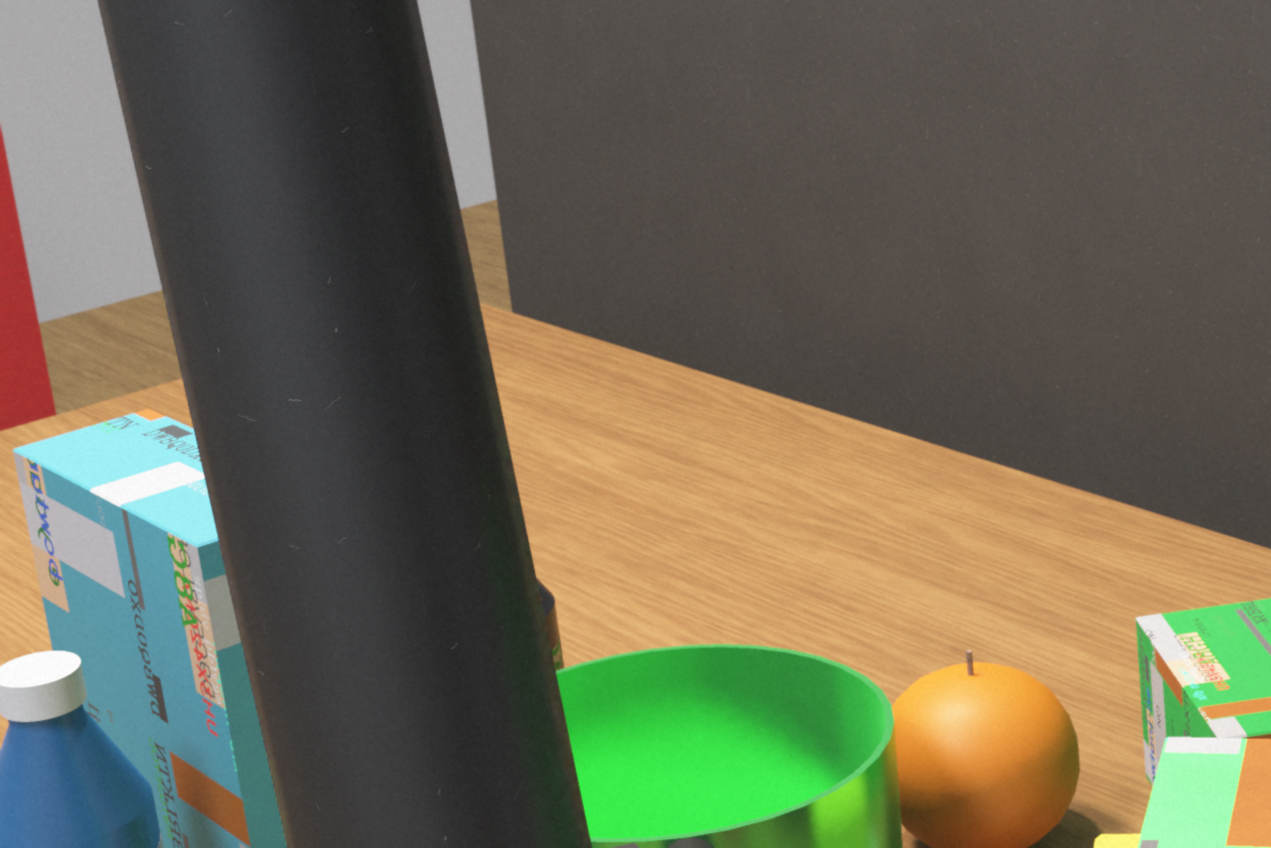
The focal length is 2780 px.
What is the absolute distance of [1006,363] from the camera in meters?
1.602

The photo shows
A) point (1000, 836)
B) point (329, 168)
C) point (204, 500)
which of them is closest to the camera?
point (329, 168)

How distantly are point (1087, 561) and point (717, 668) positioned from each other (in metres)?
0.350

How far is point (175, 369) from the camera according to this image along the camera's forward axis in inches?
201.76

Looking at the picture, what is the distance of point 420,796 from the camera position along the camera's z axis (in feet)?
2.040

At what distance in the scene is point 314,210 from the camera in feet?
1.976

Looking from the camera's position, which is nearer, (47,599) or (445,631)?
(445,631)

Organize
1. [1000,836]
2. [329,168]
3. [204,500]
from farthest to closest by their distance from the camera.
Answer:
[1000,836], [204,500], [329,168]

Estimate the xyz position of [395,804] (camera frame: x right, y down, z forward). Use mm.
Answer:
(-54, 85, 622)

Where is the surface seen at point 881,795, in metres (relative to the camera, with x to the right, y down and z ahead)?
(0.089, 0.135, 1.008)

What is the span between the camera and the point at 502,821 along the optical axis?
0.628 metres

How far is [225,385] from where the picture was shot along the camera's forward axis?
0.615 meters

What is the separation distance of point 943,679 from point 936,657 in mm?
205

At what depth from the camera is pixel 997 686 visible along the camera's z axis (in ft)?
3.612

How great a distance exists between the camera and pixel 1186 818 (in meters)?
0.701

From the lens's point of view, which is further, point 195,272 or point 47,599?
point 47,599

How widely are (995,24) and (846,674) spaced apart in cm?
56.3

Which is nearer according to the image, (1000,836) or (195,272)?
(195,272)

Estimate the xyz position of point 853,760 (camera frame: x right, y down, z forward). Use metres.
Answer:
(0.085, 0.132, 1.089)

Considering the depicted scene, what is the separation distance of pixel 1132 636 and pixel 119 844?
0.544 m

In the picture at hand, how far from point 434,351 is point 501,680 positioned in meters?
0.076

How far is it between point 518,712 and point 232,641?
1.195 ft

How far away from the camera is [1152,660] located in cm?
112.9
